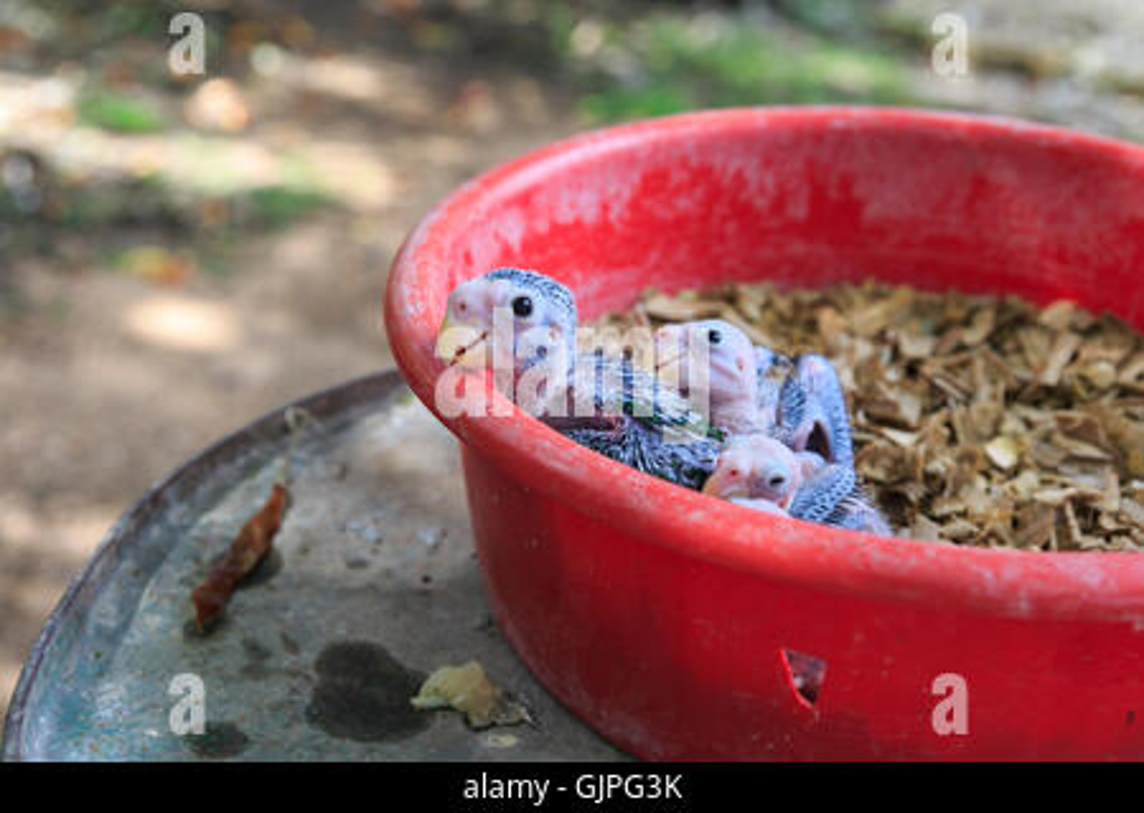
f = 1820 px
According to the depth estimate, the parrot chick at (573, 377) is 0.525 m from the camera.
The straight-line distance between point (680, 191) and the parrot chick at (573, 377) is 0.171 m.
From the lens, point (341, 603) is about 0.591 m away.
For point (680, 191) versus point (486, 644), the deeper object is point (680, 191).
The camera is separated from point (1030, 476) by 0.636 m.
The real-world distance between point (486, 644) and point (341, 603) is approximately 0.050 m.
